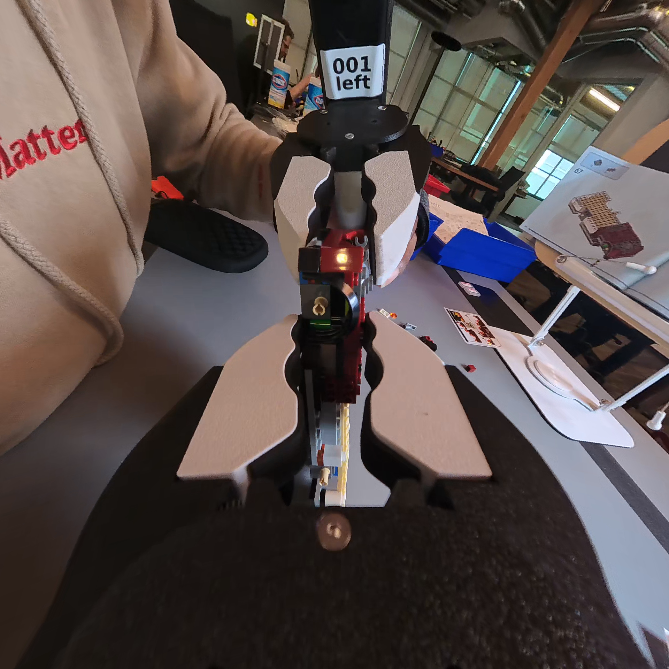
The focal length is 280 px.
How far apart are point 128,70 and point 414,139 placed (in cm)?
21.9

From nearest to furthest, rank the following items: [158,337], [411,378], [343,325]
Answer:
[411,378] → [343,325] → [158,337]

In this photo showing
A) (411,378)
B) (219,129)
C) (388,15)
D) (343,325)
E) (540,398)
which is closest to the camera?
(411,378)

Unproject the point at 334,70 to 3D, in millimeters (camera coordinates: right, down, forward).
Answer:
(0, -167, 177)

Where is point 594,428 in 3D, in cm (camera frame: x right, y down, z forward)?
(37.1, 13.4, 40.0)

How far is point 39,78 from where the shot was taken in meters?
0.14

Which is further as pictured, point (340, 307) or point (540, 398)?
point (540, 398)

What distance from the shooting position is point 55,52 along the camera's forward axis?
144mm

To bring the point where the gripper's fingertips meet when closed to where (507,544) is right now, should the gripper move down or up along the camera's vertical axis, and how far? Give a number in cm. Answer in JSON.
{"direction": "down", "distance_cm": 4.6}

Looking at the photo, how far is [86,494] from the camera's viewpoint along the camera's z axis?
164 mm

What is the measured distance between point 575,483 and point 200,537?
41.2cm

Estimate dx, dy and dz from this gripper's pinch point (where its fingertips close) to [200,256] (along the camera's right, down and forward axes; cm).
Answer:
(-16.9, -9.0, 21.2)

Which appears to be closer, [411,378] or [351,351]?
[411,378]

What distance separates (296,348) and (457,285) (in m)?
0.62

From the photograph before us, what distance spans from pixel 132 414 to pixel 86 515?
0.06 m

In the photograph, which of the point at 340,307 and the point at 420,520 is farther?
the point at 340,307

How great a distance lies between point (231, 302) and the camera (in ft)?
1.09

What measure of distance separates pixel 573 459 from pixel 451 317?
260mm

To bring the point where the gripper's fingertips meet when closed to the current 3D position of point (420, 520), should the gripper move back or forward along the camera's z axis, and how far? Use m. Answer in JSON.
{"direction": "back", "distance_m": 0.093}

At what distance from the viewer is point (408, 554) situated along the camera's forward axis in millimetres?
47

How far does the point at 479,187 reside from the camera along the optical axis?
3114mm

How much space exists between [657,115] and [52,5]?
5.89 metres

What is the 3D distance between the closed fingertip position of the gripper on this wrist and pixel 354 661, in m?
0.12

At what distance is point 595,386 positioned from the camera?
19.96 inches

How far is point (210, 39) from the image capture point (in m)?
1.01

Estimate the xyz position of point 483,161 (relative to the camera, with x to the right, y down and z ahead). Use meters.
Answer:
(2.137, -2.483, 4.037)

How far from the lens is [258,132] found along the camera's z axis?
31.7 centimetres
